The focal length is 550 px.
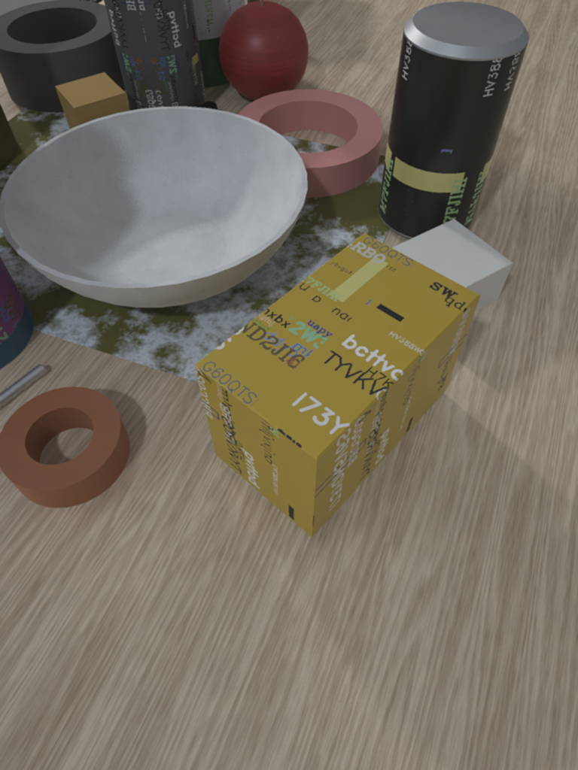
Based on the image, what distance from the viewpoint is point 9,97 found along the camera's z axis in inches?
19.66

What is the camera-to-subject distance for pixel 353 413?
0.204 metres

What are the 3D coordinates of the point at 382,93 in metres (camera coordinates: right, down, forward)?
(0.085, -0.264, 0.498)

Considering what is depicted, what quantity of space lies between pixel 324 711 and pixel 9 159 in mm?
443

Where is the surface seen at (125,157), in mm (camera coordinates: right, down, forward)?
(-115, -159, 385)

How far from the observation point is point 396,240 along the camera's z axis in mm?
376

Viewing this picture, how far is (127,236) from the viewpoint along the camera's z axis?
1.226ft

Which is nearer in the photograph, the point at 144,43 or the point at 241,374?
the point at 241,374

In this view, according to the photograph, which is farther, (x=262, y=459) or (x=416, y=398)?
(x=416, y=398)

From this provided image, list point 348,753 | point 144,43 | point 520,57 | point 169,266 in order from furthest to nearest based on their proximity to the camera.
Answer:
1. point 144,43
2. point 169,266
3. point 520,57
4. point 348,753

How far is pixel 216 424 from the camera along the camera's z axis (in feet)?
0.808

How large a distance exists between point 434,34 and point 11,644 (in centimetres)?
34.9

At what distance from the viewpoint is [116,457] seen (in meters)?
0.263

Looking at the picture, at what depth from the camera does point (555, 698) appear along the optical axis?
0.699 ft

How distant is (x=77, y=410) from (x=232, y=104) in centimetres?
34.2

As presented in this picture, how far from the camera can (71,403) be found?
10.80 inches

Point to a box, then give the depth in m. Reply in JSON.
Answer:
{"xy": [333, 377], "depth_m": 0.214}

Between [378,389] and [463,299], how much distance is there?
63mm
